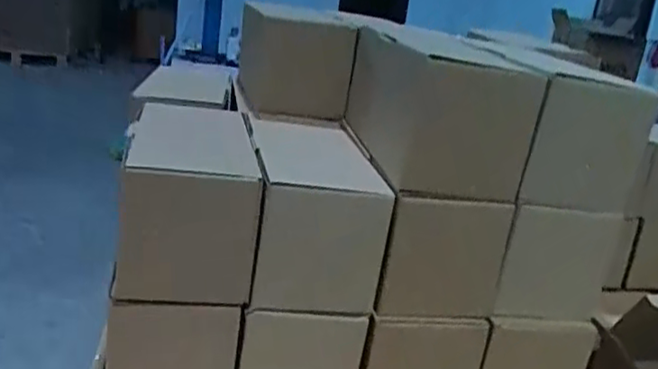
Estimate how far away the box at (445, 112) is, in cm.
56.6
